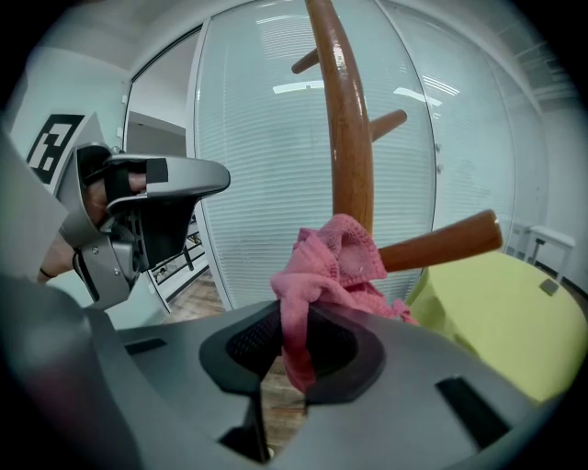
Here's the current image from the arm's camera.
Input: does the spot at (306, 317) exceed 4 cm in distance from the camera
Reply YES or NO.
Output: YES
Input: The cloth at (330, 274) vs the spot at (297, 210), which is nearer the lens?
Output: the cloth at (330, 274)
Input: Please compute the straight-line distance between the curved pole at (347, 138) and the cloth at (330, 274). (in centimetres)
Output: 11.6 cm
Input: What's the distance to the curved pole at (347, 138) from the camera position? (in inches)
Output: 4.0 in
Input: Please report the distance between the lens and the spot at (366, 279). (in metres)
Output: 0.098 m
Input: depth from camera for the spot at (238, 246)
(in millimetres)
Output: 623 mm
